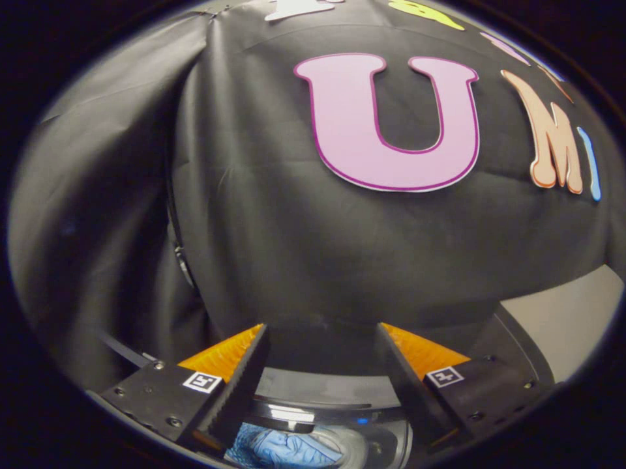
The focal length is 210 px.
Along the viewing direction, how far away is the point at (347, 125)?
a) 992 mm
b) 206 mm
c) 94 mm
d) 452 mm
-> b) 206 mm
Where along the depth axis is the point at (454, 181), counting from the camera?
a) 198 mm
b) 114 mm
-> a) 198 mm
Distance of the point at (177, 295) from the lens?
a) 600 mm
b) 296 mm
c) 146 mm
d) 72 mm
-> b) 296 mm
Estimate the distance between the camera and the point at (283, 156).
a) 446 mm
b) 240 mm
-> b) 240 mm
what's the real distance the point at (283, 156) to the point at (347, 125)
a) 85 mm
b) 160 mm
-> a) 85 mm
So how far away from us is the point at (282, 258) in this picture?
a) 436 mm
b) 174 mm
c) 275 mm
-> c) 275 mm
